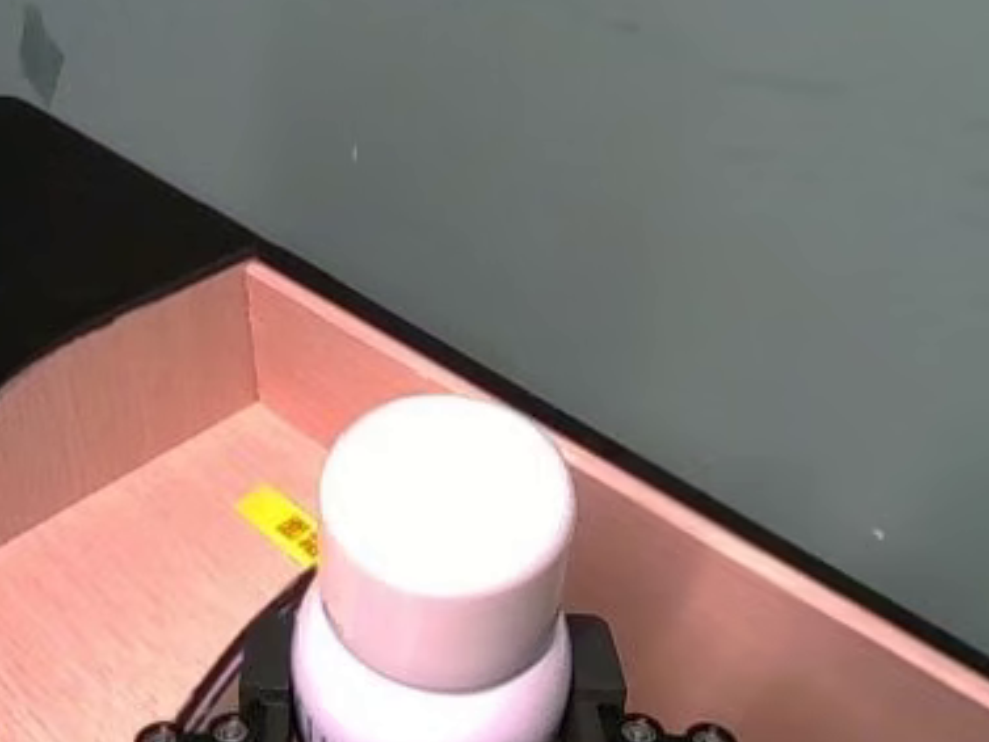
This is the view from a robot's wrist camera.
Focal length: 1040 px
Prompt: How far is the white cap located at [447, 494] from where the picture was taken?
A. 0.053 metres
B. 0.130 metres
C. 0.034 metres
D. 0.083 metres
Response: B. 0.130 metres

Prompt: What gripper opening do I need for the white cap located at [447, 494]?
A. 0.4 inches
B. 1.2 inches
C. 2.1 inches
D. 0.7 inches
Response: B. 1.2 inches

